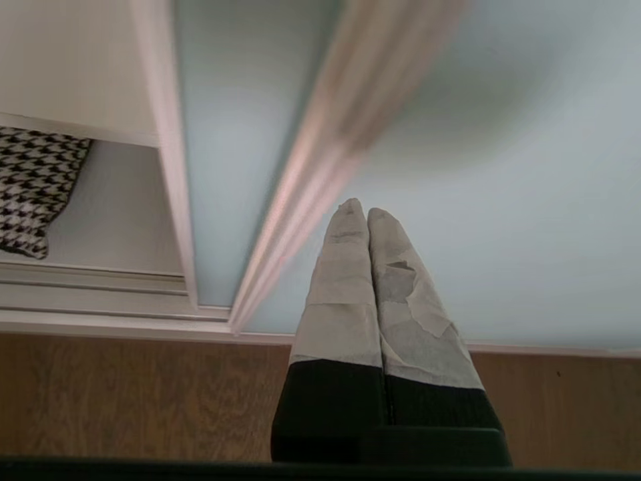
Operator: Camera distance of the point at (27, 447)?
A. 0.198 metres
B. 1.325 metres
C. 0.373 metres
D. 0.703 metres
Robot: D
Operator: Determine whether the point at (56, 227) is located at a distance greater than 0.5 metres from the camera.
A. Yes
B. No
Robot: A
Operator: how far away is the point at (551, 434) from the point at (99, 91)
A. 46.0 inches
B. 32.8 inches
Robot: A
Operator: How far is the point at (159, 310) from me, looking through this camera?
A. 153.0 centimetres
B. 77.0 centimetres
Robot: B
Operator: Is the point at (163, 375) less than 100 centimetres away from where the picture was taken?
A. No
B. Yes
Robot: B
